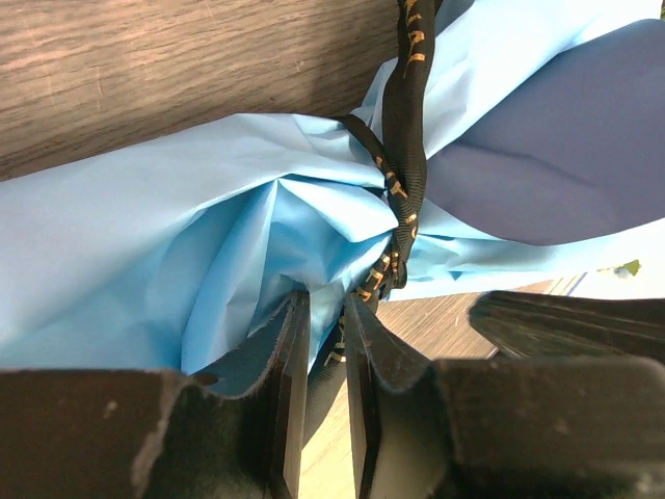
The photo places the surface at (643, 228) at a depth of 6 in.
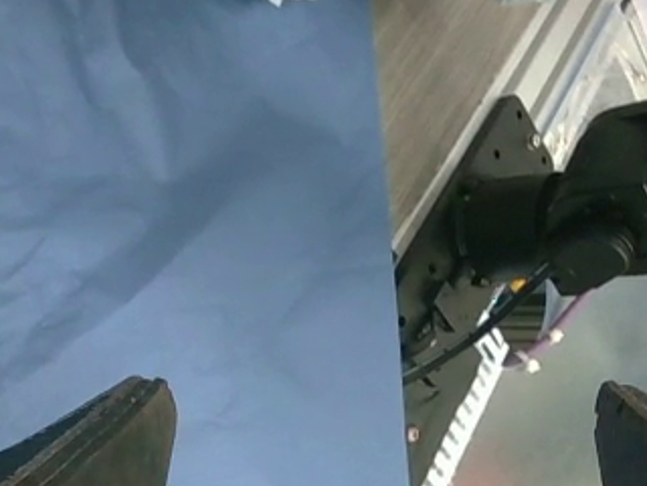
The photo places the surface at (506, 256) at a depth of 18 in.
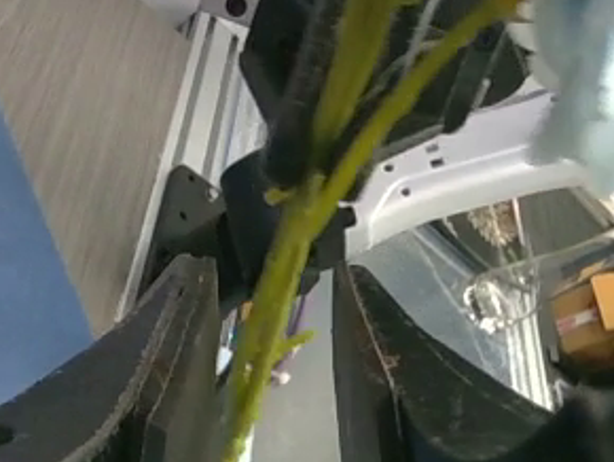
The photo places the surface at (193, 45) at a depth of 30 in.
